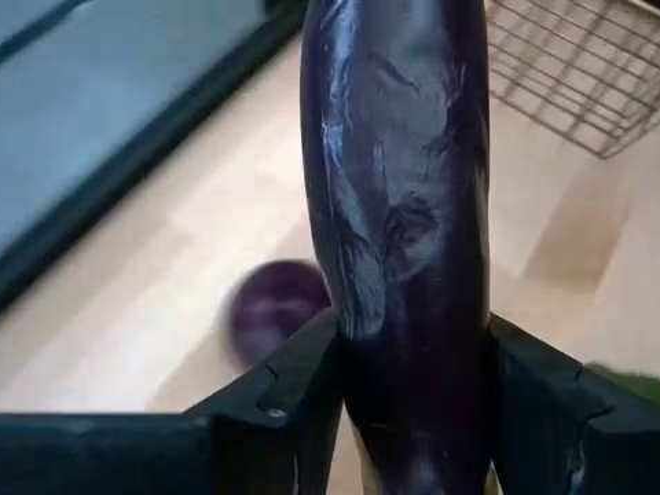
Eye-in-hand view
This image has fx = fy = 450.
Question: Distance from camera to the point at 105,282 minus distance to the point at 455,40: what is it, in centimetres? Round it. Number only.
Answer: 20

Question: If I'm looking through this camera, how far away is the long glossy purple eggplant @ 399,206, in centimetres? Round it. Number only.
Answer: 8

Question: Could you check if the point at 612,117 is closer to the camera than 45 cm?
Answer: Yes.

